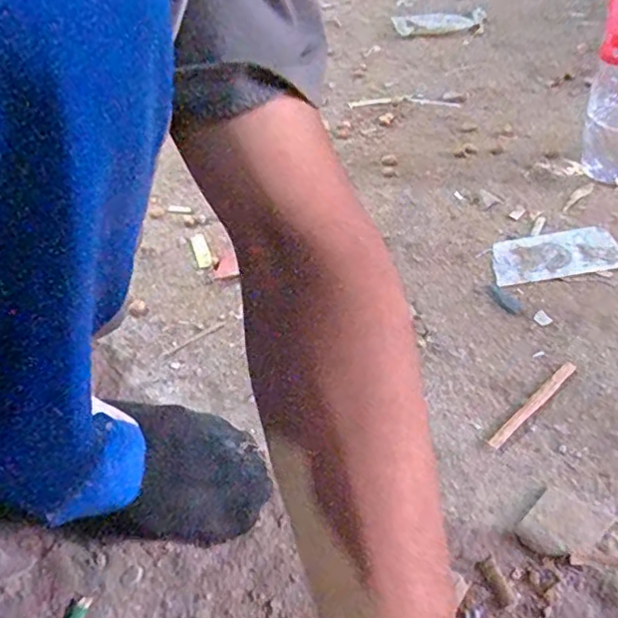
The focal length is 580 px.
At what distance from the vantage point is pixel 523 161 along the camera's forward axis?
75.1 centimetres

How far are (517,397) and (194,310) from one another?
32.1cm

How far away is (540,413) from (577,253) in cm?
23.0

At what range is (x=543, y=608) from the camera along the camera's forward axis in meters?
0.336

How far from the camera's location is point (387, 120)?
0.914m

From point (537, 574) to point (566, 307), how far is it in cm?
27.9

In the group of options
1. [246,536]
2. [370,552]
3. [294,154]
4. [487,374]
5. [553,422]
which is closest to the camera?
[370,552]

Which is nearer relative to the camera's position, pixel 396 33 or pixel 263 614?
pixel 263 614

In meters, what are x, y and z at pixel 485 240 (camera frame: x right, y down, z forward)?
(0.196, -0.075, 0.637)

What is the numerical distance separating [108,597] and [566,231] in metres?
0.557

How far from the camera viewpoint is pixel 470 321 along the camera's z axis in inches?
21.66

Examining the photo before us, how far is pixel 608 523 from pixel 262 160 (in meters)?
0.331

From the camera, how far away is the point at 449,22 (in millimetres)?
1123

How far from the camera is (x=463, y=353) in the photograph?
0.514 meters

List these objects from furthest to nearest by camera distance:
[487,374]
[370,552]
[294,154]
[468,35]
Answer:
1. [468,35]
2. [487,374]
3. [294,154]
4. [370,552]

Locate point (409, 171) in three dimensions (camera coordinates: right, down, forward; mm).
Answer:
(134, -179, 783)

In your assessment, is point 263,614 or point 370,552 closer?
point 370,552

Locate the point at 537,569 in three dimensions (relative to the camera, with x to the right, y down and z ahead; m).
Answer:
(0.149, 0.170, 0.354)

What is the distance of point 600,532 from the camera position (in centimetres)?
36.4

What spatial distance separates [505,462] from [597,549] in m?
0.090

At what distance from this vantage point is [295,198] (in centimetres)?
24.7

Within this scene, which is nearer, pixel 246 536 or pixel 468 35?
pixel 246 536

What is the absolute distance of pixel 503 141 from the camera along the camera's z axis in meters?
0.828
